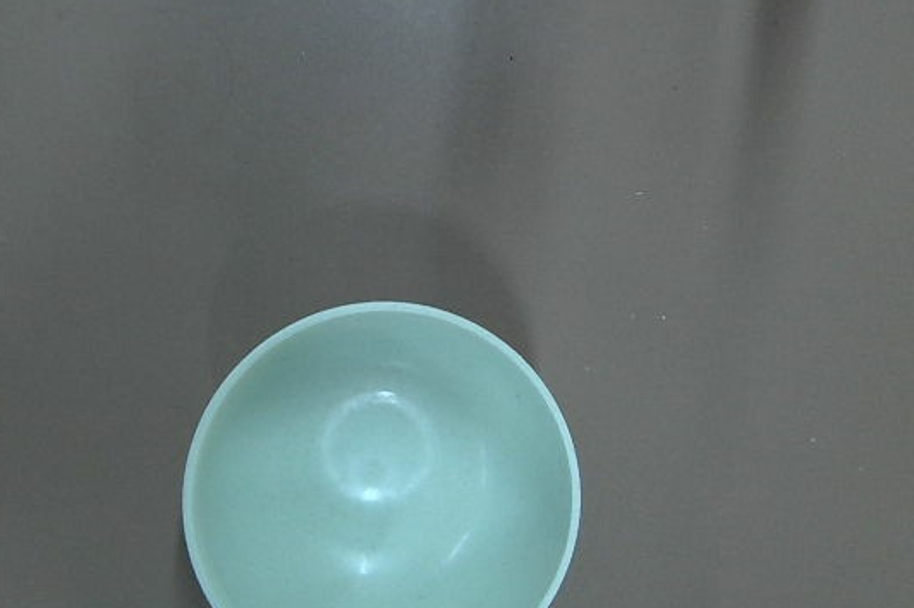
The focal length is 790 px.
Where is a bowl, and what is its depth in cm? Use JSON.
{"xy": [382, 490], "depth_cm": 32.0}
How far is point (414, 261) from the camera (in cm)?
32.7
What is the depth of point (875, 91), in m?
0.336
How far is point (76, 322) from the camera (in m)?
0.321
